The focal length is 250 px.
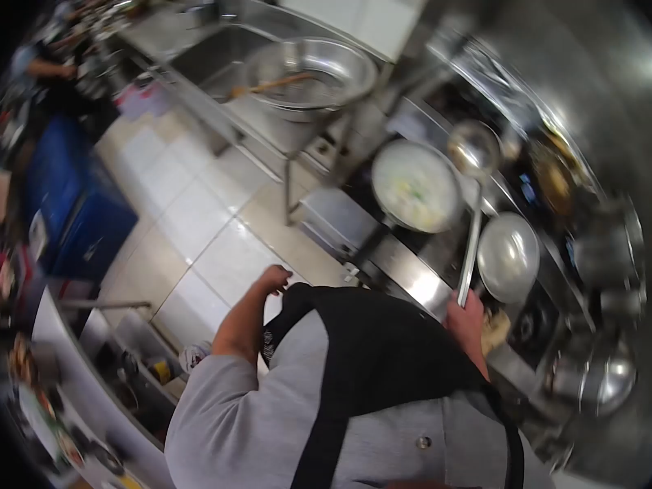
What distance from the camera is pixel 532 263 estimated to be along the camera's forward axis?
0.658 metres

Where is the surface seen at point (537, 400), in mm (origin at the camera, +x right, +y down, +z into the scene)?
(959, 750, 672)

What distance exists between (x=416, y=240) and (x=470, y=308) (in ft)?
0.991

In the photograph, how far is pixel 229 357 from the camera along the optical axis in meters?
0.307

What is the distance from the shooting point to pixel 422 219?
0.652 m

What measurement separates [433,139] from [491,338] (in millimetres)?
731

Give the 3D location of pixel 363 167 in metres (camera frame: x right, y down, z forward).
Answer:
(0.110, -0.229, 0.715)

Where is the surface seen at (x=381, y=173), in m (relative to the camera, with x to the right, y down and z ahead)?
(0.151, -0.195, 0.658)

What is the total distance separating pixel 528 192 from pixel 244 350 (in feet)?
3.528

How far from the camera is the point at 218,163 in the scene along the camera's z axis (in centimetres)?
146.0

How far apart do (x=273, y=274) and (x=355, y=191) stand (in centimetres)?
32.8

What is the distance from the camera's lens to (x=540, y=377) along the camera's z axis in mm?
690

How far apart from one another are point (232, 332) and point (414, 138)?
2.718ft

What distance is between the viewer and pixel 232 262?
1.285 m

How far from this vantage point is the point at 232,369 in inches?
10.55

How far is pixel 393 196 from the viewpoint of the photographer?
65.5cm

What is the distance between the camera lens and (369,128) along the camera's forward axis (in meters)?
0.850
